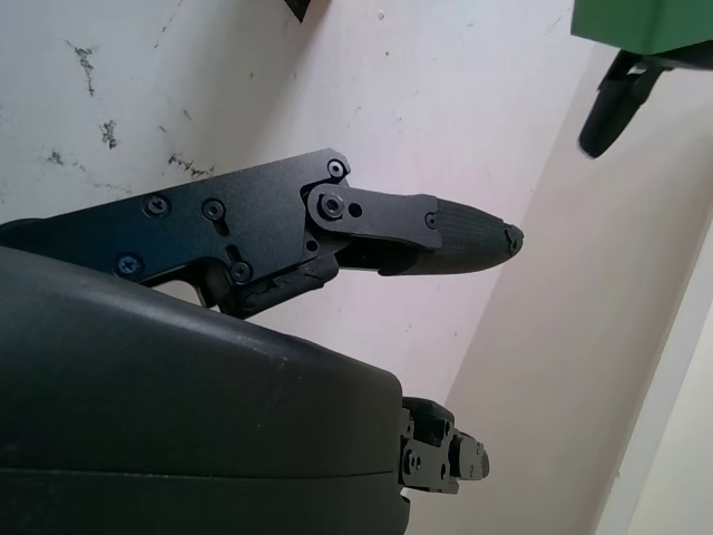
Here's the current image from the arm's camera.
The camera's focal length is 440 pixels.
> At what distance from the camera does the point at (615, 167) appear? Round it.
63 cm
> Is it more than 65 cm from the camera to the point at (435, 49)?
No
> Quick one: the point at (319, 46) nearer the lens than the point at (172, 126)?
No
